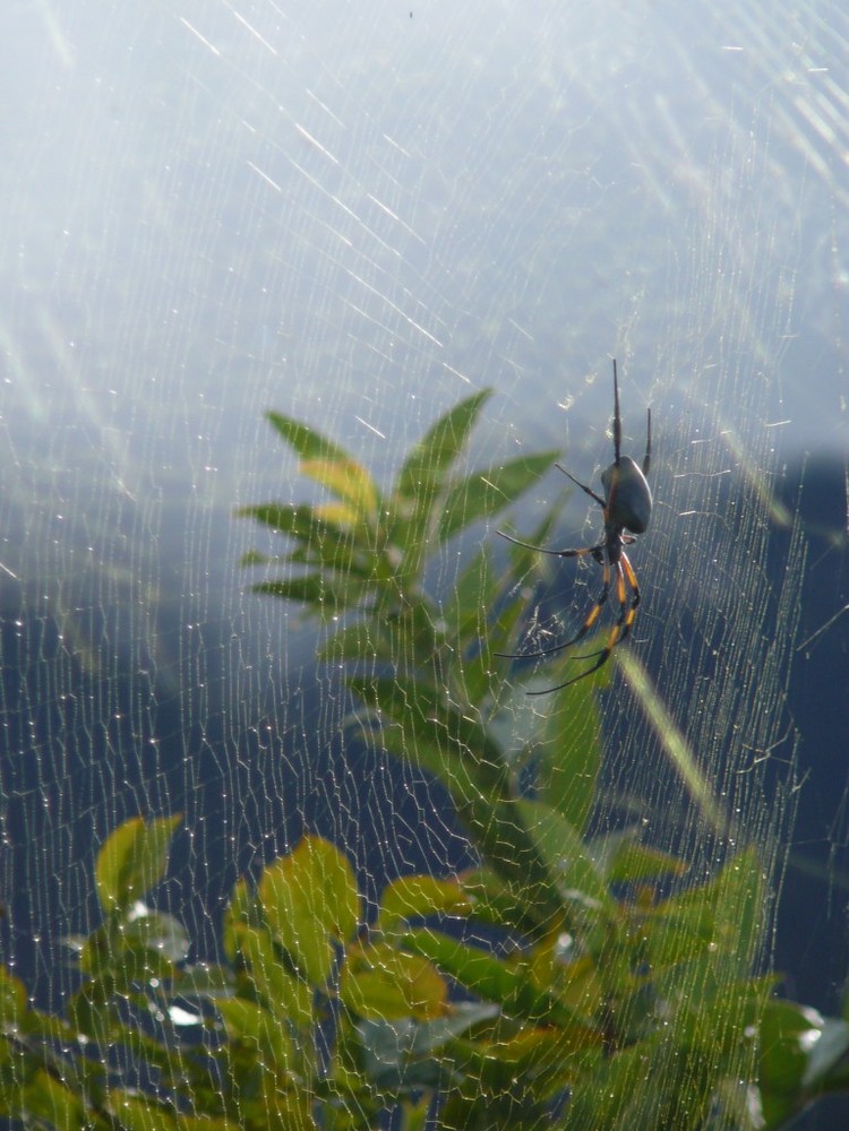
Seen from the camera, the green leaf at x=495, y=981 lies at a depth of 47.5 centimeters.
